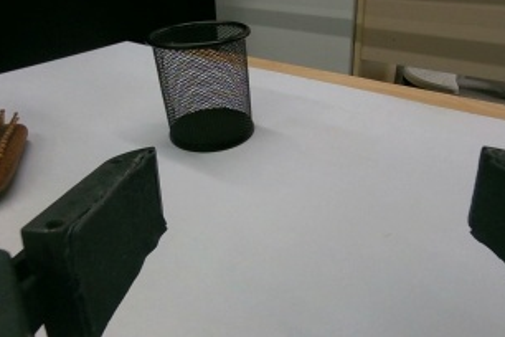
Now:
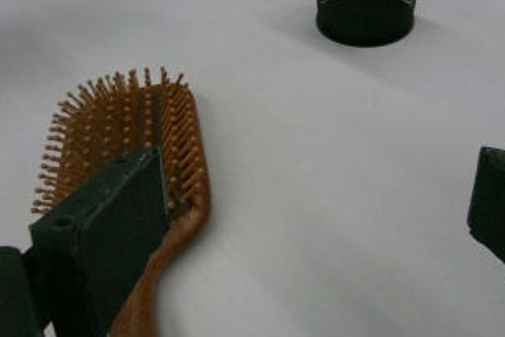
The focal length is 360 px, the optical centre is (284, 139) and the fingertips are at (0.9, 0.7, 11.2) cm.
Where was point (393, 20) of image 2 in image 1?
[234, 128]
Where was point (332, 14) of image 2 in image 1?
[182, 127]
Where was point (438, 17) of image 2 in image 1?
[272, 125]
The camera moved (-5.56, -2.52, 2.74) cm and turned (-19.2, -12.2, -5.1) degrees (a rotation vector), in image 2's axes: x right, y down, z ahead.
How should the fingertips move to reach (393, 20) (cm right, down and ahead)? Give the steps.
Match in image 1: (234, 128)
Lens distortion: small
Without the rotation = (234, 128) rotated by (19.2, 12.2, 5.1) degrees = (318, 0)
Disparity in x = 318 - 393 = -75 px
Pixels from centre = 318 - 284 = 34 px
Depth = (focal length * move right - pixels from centre * move ahead) / disparity = (360 * (-5.56) - 34 * 2.74) / (-75) = (-2001.6 - 93.16) / (-75) = -2094.76 / (-75) = 27.9 cm
Right of the camera = (x - centre x) * depth / focal length = (393 - 284) * 27.9 / 360 = 8.4 cm
Down from the camera = (y - centre y) * depth / focal length = (20 - 139) * 27.9 / 360 = -9.2 cm
From the fingertips = (right, down, depth) - fingertips = (8.4, -9.2, 27.9) - (0.9, 0.7, 11.2) = (7.5, -9.9, 16.7) cm
Between the fingers? no
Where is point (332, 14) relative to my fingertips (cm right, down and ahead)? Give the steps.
Match in image 1: (182, 127)
Lens distortion: small
Without the rotation = (182, 127) rotated by (19.2, 12.2, 5.1) degrees = (264, -4)
Disparity in x = 264 - 332 = -68 px
Pixels from centre = 264 - 284 = -20 px
Depth = (focal length * move right - pixels from centre * move ahead) / disparity = (360 * (-5.56) - (-20) * 2.74) / (-68) = (-2001.6 - (-54.8)) / (-68) = -1946.8 / (-68) = 28.6 cm
Right of the camera = (x - centre x) * depth / focal length = (332 - 284) * 28.6 / 360 = 3.8 cm
Down from the camera = (y - centre y) * depth / focal length = (14 - 139) * 28.6 / 360 = -9.9 cm
From the fingertips = (right, down, depth) - fingertips = (3.8, -9.9, 28.6) - (0.9, 0.7, 11.2) = (2.9, -10.6, 17.4) cm
Between the fingers? no
